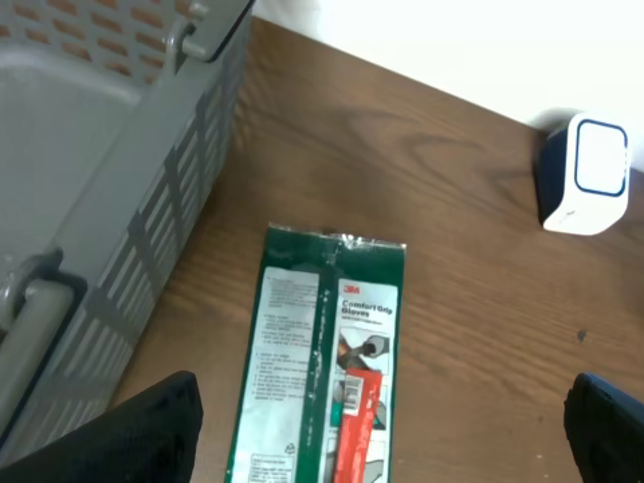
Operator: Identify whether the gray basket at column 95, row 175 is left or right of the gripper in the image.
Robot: left
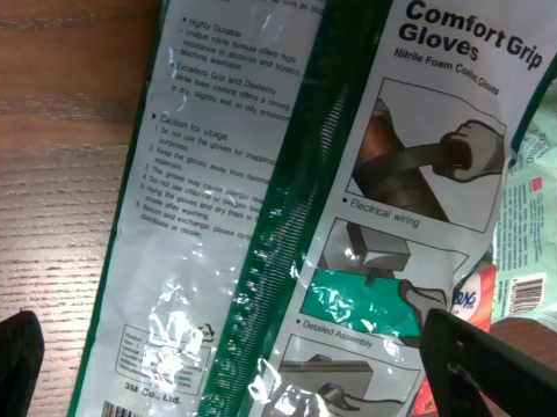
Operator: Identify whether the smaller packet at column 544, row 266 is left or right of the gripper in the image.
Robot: right
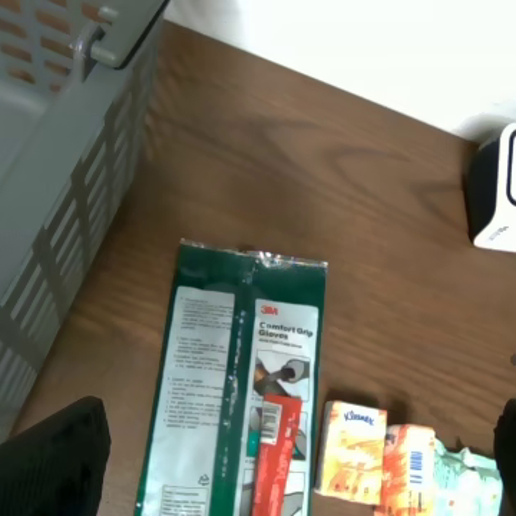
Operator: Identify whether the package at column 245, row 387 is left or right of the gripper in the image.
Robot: left
